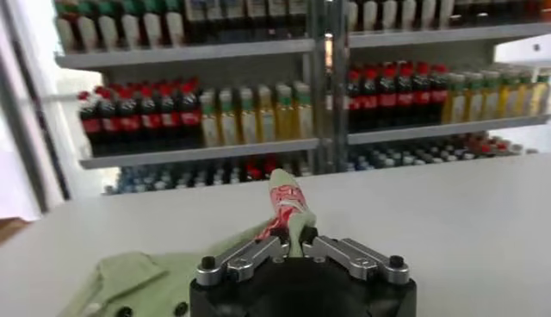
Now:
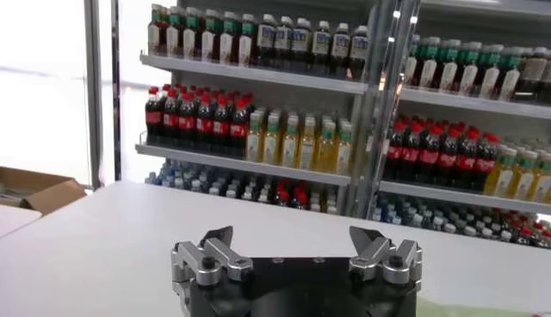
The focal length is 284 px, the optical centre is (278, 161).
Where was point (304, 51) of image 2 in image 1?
[240, 16]
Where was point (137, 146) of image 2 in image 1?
[82, 162]
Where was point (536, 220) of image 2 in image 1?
[489, 137]
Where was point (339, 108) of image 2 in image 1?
[290, 70]
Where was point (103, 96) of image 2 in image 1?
[26, 118]
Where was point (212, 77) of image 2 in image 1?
[147, 67]
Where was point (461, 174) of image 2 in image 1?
[419, 110]
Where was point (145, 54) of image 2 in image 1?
[61, 55]
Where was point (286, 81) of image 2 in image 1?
[228, 53]
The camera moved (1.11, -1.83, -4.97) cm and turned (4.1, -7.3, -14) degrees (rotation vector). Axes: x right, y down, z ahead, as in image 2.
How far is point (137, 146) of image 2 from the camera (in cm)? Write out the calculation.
Same point in image 1: (82, 162)
Lens distortion: small
With the camera's turn undone = (82, 162) rotated by (-4.1, 7.3, 14) degrees = (134, 142)
Shift in y = 142 - 146 = -4 px, too small to triangulate
Depth ≈ 117.9 cm
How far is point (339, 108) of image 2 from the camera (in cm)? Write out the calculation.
Same point in image 1: (290, 70)
Lens distortion: small
With the camera's turn undone = (290, 70) rotated by (-4.1, 7.3, 14) degrees = (345, 100)
Shift in y = 100 - 108 = -8 px, too small to triangulate
Depth ≈ 139.5 cm
